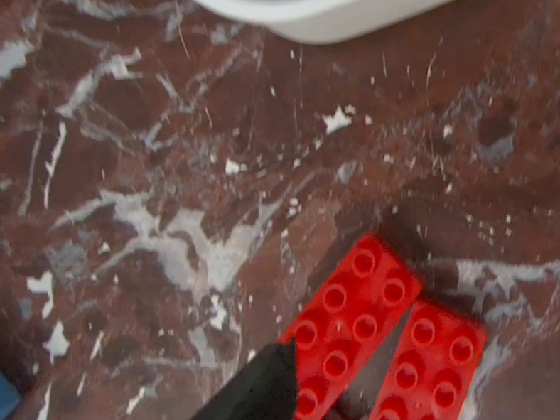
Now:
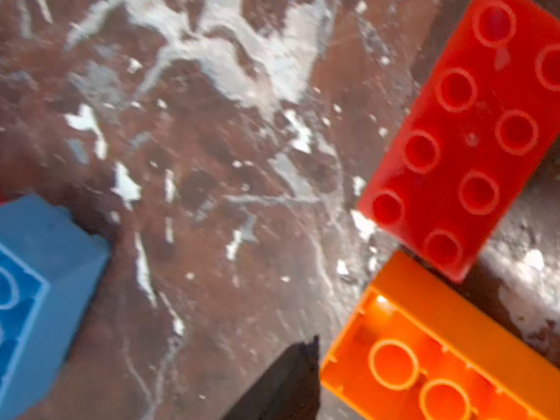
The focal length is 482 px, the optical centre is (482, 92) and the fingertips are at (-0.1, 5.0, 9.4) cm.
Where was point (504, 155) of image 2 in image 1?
[355, 342]
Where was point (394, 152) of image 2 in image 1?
[288, 333]
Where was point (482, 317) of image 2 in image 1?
out of view
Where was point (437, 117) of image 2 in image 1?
[320, 313]
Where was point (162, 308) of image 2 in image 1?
out of view
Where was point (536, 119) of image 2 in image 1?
[376, 321]
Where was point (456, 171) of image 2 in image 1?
[325, 350]
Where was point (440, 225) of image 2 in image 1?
[308, 386]
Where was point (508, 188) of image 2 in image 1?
[353, 364]
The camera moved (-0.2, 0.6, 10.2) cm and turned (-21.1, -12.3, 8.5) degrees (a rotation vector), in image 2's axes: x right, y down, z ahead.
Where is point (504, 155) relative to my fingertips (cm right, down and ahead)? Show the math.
Same point in image 1: (355, 342)
Lens distortion: small, but non-square pixels can throw off triangulation
Depth ≈ 11.1 cm
Right of the camera ≈ 0.5 cm
Down from the camera ≈ 1.3 cm
Offset = (right, down, depth) - fingertips = (0.5, 1.3, 11.1) - (-0.1, 5.0, 9.4) = (0.6, -3.7, 1.7) cm
Between the fingers? no
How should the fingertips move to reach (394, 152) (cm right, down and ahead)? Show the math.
Same point in image 1: (288, 333)
Lens distortion: small, but non-square pixels can throw off triangulation
Depth ≈ 11.7 cm
Right of the camera = (x - centre x) × depth / focal length = (394 - 482) × 11.7 / 482 = -2.1 cm
Down from the camera = (y - centre y) × depth / focal length = (152 - 92) × 11.7 / 482 = 1.5 cm
Offset = (right, down, depth) - fingertips = (-2.1, 1.5, 11.7) - (-0.1, 5.0, 9.4) = (-2.0, -3.5, 2.3) cm
Between the fingers? no
